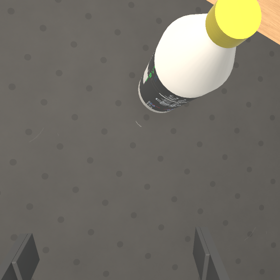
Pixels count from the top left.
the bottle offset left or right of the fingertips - Right by 59 mm.
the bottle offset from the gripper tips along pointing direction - 70 mm.
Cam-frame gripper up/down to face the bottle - Up.
